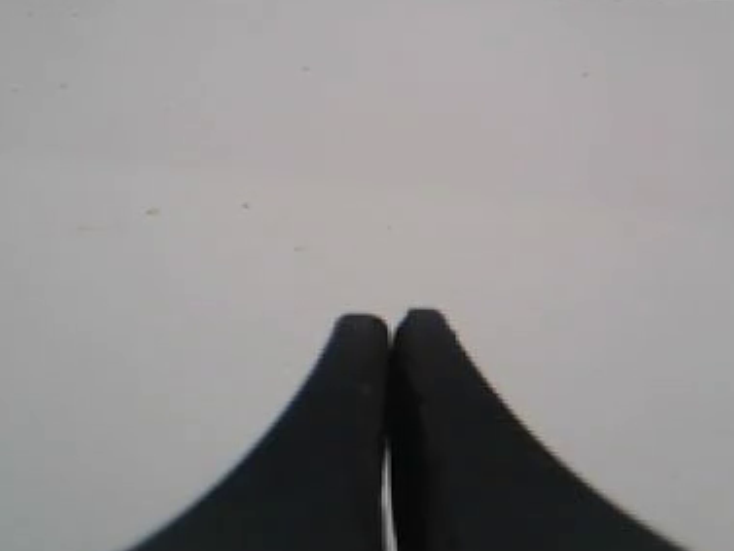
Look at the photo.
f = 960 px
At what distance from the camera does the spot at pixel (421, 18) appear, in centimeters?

It's 60.9 cm away.

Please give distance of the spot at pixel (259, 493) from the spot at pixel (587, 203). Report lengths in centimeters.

Around 39.8 cm, point to point.

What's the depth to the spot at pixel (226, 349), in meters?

It's roughly 0.375 m from the lens.

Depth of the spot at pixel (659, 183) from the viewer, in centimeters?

Its depth is about 47.1 cm.

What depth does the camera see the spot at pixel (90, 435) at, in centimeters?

34.2 cm from the camera.

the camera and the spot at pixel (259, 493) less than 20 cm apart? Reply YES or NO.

YES

